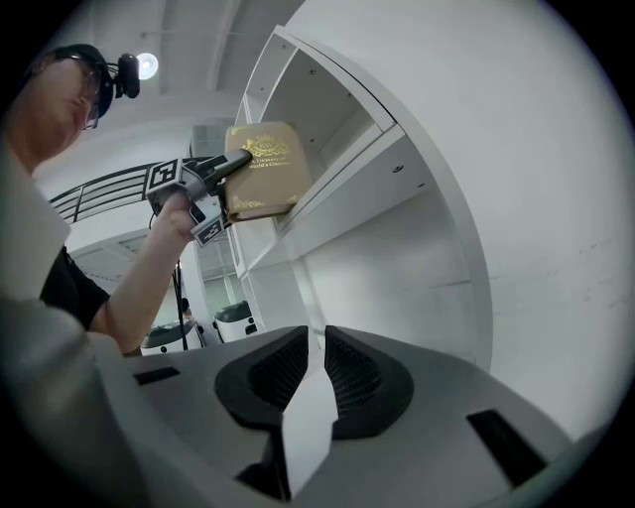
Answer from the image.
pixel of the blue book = Blue book not found.
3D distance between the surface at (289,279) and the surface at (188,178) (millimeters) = 617
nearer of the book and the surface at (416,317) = book
